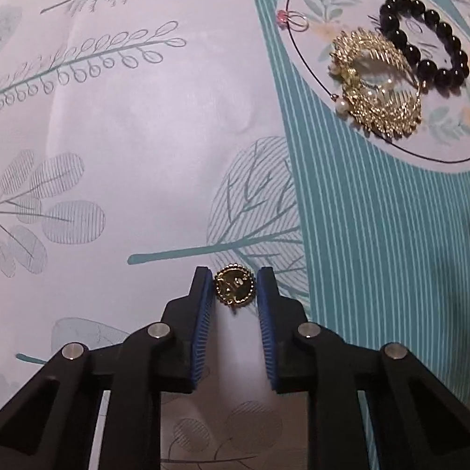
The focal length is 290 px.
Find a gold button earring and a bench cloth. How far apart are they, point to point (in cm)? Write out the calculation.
Gold button earring: pixel (233, 285), depth ≈ 13.1 cm
Bench cloth: pixel (131, 127), depth ≈ 14.8 cm
Gap in the image plane ≈ 9.8 cm
Depth gap = 14.8 - 13.1 = 1.7 cm
Total distance = √(gap in the image plane² + depth gap²) = √(9.8² + 1.7²) = 9.9 cm
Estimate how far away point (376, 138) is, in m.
0.151
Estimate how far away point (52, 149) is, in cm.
14.5
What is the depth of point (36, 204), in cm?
13.8
